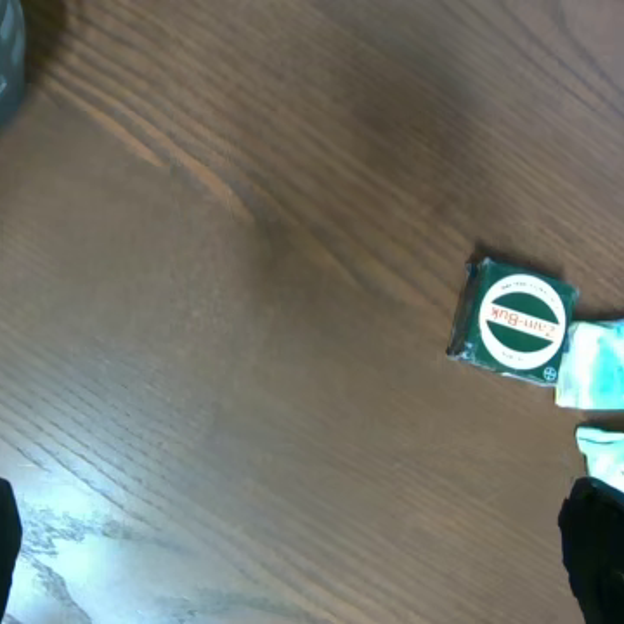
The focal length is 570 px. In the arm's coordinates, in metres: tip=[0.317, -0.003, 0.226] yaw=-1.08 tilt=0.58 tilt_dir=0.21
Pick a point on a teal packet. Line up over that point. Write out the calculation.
Teal packet: pixel (621, 373)
Where the gripper would land: (212, 411)
Offset right in the image ≈ 0.239 m
Offset up in the image ≈ 0.023 m
Image right, in the arm's axes = (cos(yaw), sin(yaw)) = (cos(-1.08), sin(-1.08)) = (0.471, -0.882)
Image up, in the arm's axes = (-sin(yaw), cos(yaw)) = (0.882, 0.471)
Move = offset right · image right + offset up · image up = 0.239 · (0.471, -0.882) + 0.023 · (0.882, 0.471) = (0.133, -0.200) m
Goal = tip + move = (0.317, -0.003) + (0.133, -0.200) = (0.450, -0.203) m
Distance to move = √(0.133² + (-0.200)²) = 0.240 m
Lined up before moving (within 0.02 m)? 0.240 ≥ 0.02, so no
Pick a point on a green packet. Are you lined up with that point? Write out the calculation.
Green packet: pixel (513, 314)
Where the gripper would land: (212, 411)
Offset right in the image ≈ 0.173 m
Offset up in the image ≈ 0.057 m
Image right, in the arm's axes = (cos(yaw), sin(yaw)) = (cos(-1.08), sin(-1.08)) = (0.471, -0.882)
Image up, in the arm's axes = (-sin(yaw), cos(yaw)) = (0.882, 0.471)
Move = offset right · image right + offset up · image up = 0.173 · (0.471, -0.882) + 0.057 · (0.882, 0.471) = (0.132, -0.126) m
Goal = tip + move = (0.317, -0.003) + (0.132, -0.126) = (0.449, -0.129) m
Distance to move = √(0.132² + (-0.126)²) = 0.182 m
Lined up (within 0.02 m)? 0.182 ≥ 0.02, so no
